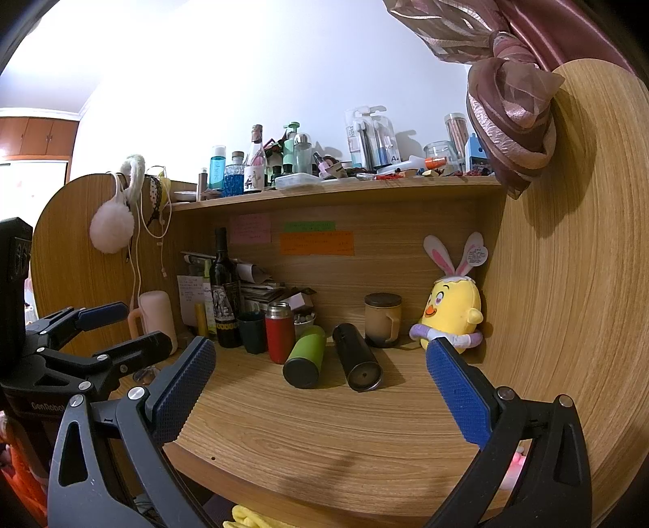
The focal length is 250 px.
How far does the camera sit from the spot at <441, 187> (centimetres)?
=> 38.0
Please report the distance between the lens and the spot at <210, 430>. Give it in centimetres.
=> 29.3
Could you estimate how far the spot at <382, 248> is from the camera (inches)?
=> 24.6
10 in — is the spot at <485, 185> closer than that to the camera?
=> no
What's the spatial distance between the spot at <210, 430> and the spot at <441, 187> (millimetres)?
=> 545
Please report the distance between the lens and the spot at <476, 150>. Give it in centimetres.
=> 37.0
